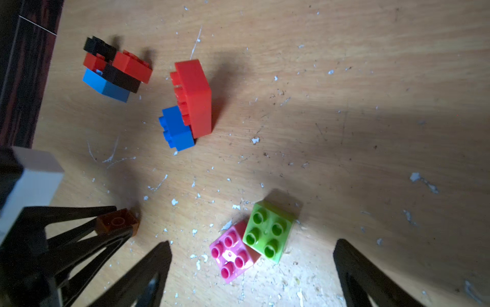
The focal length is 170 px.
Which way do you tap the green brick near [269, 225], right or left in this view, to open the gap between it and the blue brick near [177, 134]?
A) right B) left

A) right

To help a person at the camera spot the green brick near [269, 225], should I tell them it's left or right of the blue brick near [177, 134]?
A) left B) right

B) right

